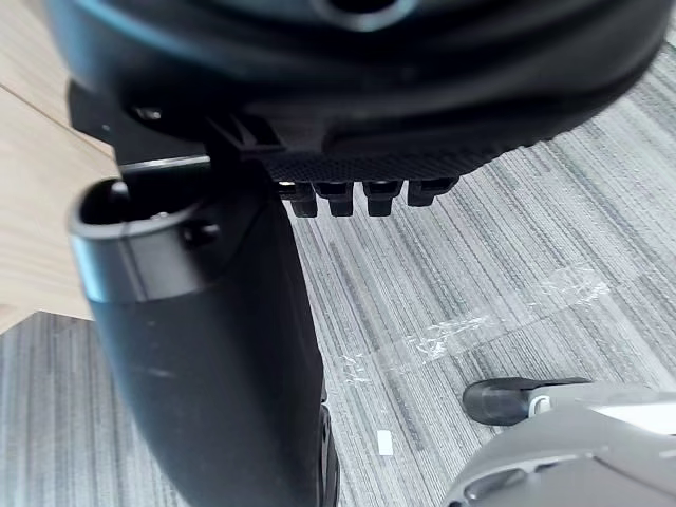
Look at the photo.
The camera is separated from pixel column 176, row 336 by 4.5 cm.
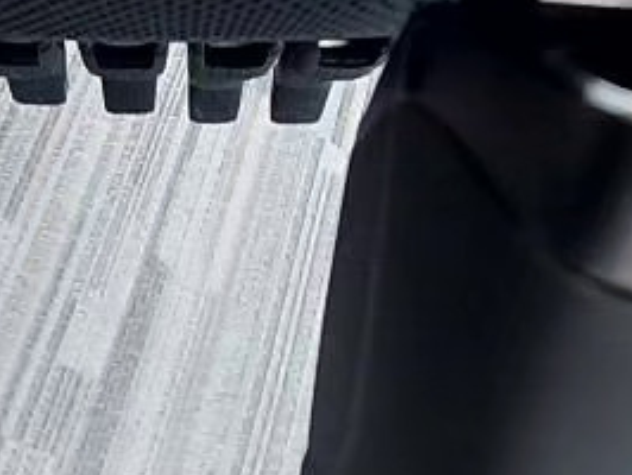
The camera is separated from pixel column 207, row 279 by 78.0 cm.
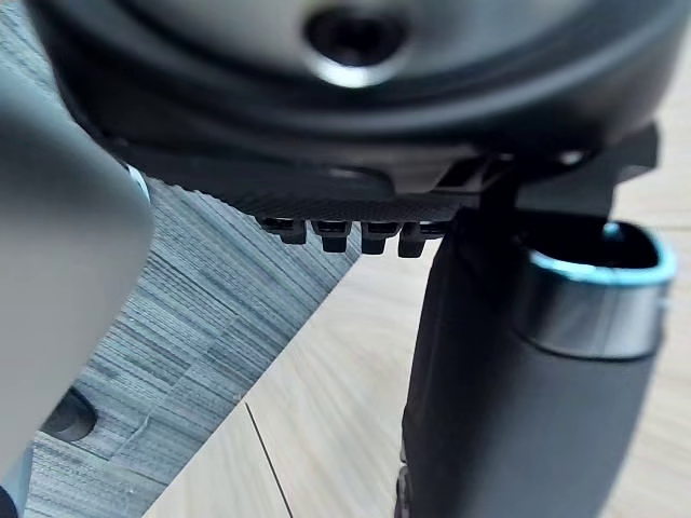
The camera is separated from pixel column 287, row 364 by 64.7 cm.
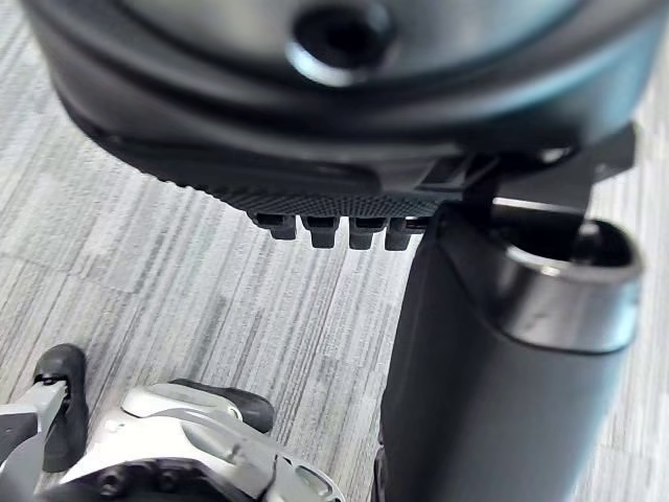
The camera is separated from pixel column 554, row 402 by 4.2 cm.
